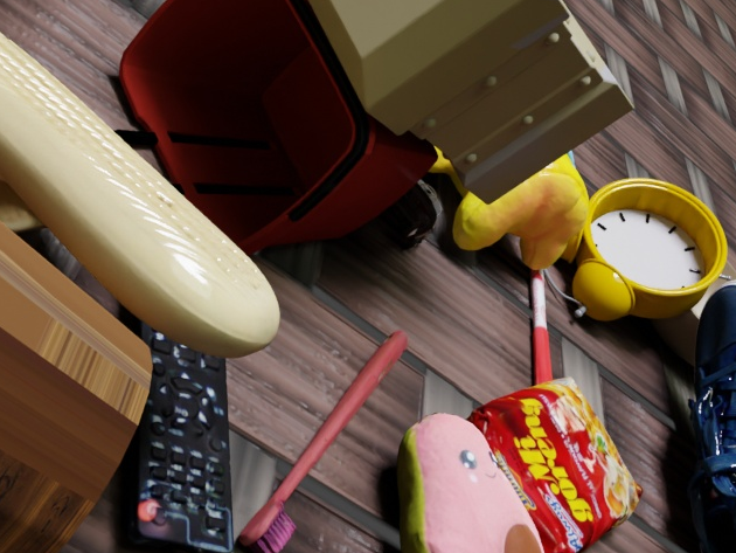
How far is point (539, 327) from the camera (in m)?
0.75
